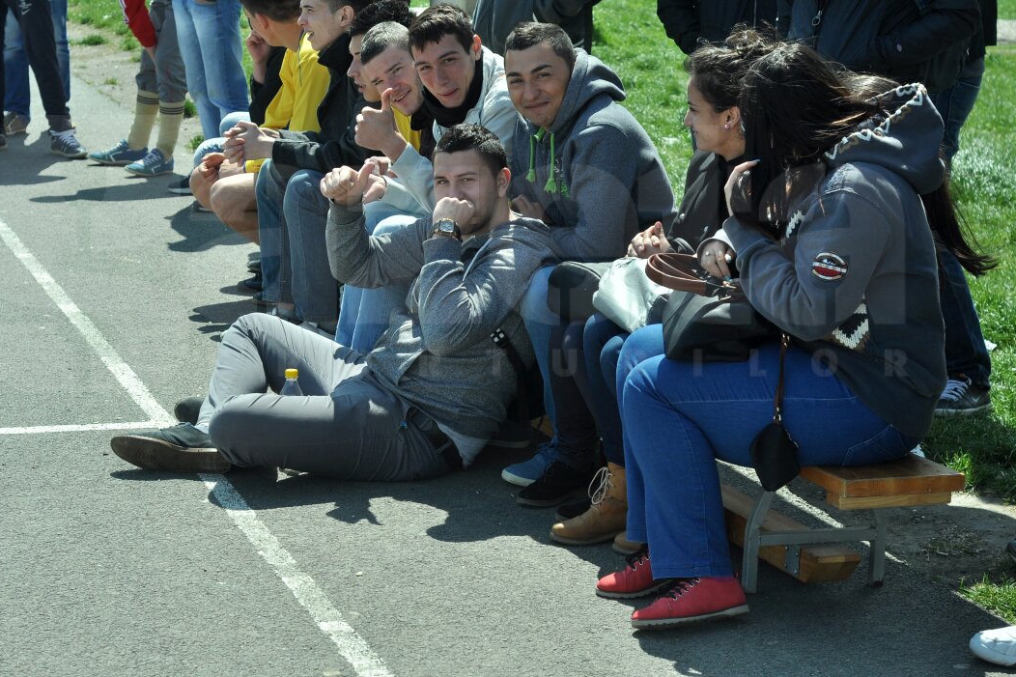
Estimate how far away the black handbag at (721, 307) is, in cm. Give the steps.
Edge pixels: (662, 334), (781, 334)
Real size ~ 32.7 cm
Size in pixels = 781 - 662 = 119 px
Focal length ~ 2760 px
Depth = focal length * real size / size in pixels = 2760 * 32.7 / 119 = 758.4 cm
